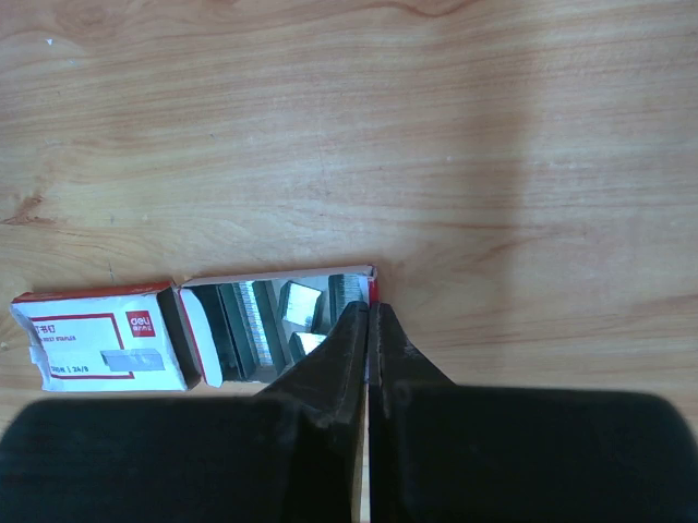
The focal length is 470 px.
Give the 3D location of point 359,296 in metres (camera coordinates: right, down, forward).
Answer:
(0.003, 0.011, 0.147)

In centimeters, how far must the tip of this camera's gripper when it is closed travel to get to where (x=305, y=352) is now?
2.0

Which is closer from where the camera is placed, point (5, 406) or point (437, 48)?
point (437, 48)

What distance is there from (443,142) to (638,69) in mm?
51

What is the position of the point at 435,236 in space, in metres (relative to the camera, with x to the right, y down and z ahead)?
(0.026, -0.007, 0.140)

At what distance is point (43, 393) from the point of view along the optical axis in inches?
8.31

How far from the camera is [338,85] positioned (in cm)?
13.3

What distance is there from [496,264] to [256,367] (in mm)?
89

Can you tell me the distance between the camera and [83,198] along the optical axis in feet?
0.56

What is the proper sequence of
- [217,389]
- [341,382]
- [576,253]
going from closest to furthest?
[341,382]
[576,253]
[217,389]

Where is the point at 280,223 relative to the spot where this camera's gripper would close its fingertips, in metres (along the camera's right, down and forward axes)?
(-0.022, -0.029, 0.003)

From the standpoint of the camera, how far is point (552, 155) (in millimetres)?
125

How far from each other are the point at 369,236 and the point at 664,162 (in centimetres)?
8.3

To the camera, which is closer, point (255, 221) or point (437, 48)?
point (437, 48)

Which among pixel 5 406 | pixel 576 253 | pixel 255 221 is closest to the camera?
pixel 576 253

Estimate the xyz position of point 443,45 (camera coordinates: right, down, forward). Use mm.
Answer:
(25, -58, 123)

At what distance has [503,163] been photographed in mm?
129

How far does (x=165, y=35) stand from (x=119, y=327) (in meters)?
0.10

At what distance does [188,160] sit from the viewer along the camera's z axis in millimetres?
154

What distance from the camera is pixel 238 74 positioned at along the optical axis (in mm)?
140

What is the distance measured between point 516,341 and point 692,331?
4.9cm

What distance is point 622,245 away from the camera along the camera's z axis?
0.418 ft

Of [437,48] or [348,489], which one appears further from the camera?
[437,48]

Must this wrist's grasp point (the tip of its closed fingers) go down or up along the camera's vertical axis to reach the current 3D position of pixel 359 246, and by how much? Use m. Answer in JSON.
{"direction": "up", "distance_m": 0.022}

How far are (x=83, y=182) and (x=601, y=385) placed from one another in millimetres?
186

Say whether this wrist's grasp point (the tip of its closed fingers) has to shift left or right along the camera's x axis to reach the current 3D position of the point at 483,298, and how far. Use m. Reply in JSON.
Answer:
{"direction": "right", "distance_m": 0.042}

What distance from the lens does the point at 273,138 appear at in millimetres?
144
